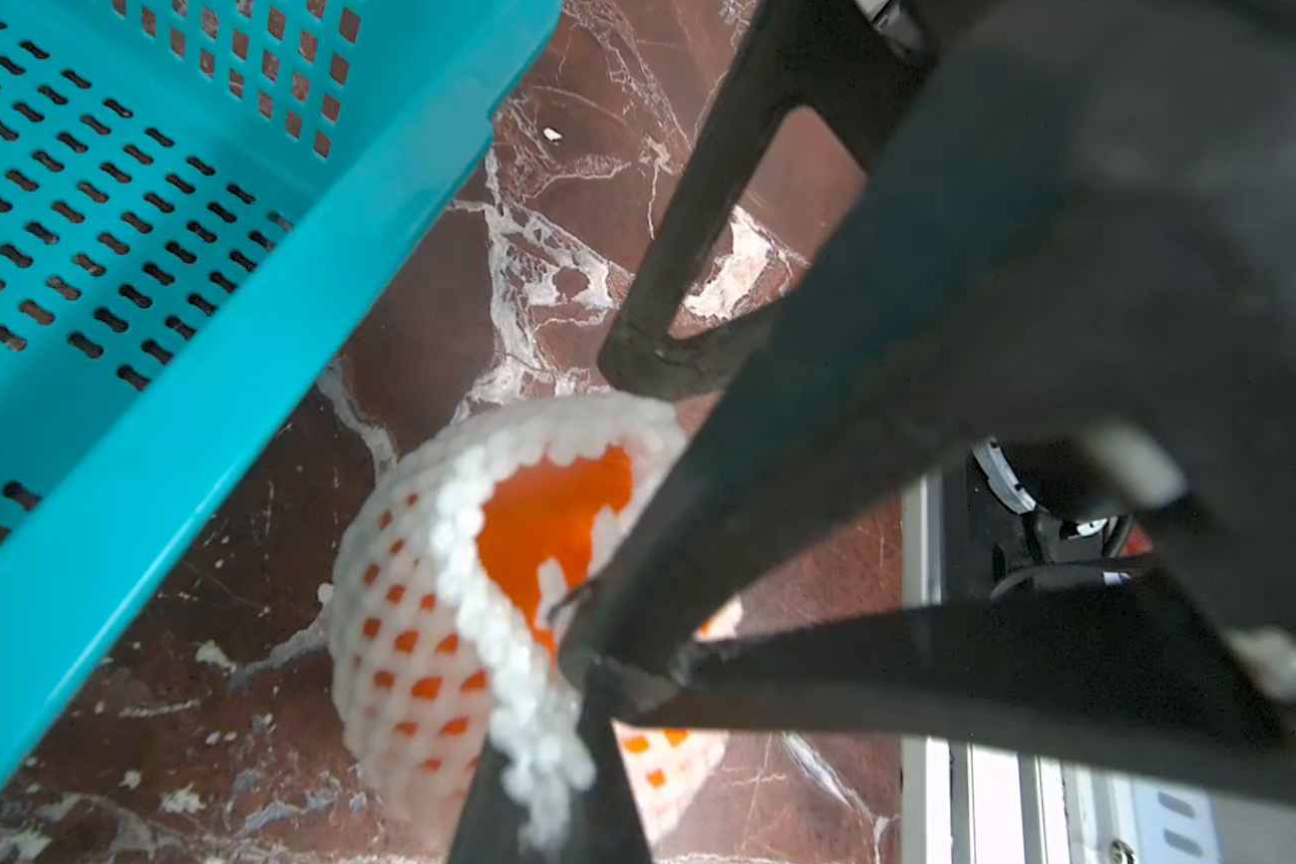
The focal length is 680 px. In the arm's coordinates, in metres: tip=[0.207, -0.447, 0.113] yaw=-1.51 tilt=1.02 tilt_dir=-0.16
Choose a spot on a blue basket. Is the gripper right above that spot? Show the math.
Blue basket: at (66, 45)
Going straight down, the gripper lands at: (427, 734)
Offset right in the picture ~ -0.133 m
Offset up in the picture ~ 0.181 m
Picture right, in the arm's axes = (cos(yaw), sin(yaw)) = (cos(-1.51), sin(-1.51)) = (0.061, -0.998)
Picture up, in the arm's axes = (-sin(yaw), cos(yaw)) = (0.998, 0.061)
Move = offset right * picture right + offset up * picture up = -0.133 * (0.061, -0.998) + 0.181 * (0.998, 0.061) = (0.173, 0.144) m
New position = tip + move = (0.207, -0.447) + (0.173, 0.144) = (0.380, -0.303) m
Length of the move = sqrt(0.173**2 + 0.144**2) = 0.225 m
Lined up (within 0.02 m)? 0.225 >= 0.02, so no
